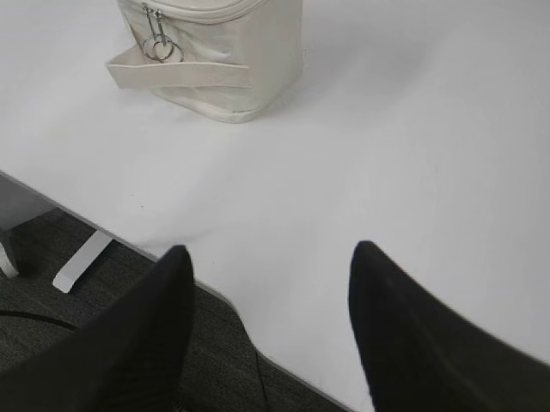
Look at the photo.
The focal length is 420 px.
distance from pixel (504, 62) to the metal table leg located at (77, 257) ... 111.4 centimetres
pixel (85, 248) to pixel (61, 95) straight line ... 79.0 centimetres
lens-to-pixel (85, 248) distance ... 118.6 centimetres
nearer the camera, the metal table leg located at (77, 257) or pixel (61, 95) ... Pixel (61, 95)
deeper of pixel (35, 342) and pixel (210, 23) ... Pixel (35, 342)
